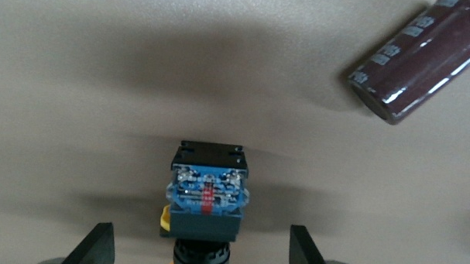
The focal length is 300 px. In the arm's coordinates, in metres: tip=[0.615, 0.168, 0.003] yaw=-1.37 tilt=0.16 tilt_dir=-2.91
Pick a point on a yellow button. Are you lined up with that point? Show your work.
Yellow button: at (204, 226)
Going straight down, the gripper lands at: (204, 231)
Offset right in the picture ≈ 0.002 m
Offset up in the picture ≈ 0.019 m
Picture right, in the arm's axes = (cos(yaw), sin(yaw)) = (cos(-1.37), sin(-1.37)) = (0.199, -0.980)
Picture up, in the arm's axes = (-sin(yaw), cos(yaw)) = (0.980, 0.199)
Move = offset right × picture right + offset up × picture up = 0.002 × (0.199, -0.980) + 0.019 × (0.980, 0.199) = (0.019, 0.002) m
Goal = tip + move = (0.615, 0.168) + (0.019, 0.002) = (0.634, 0.170) m
Length of the move = √(0.019² + 0.002²) = 0.019 m
Lined up (within 0.02 m)? 0.019 < 0.02, so yes
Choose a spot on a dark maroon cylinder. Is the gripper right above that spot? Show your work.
Dark maroon cylinder: at (411, 56)
Going straight down, the gripper lands at: (204, 231)
Offset right in the picture ≈ 0.088 m
Offset up in the picture ≈ 0.094 m
Picture right, in the arm's axes = (cos(yaw), sin(yaw)) = (cos(-1.37), sin(-1.37)) = (0.199, -0.980)
Picture up, in the arm's axes = (-sin(yaw), cos(yaw)) = (0.980, 0.199)
Move = offset right × picture right + offset up × picture up = 0.088 × (0.199, -0.980) + 0.094 × (0.980, 0.199) = (0.110, -0.068) m
Goal = tip + move = (0.615, 0.168) + (0.110, -0.068) = (0.725, 0.100) m
Length of the move = √(0.110² + (-0.068)²) = 0.129 m
Lined up (within 0.02 m)? 0.129 ≥ 0.02, so no
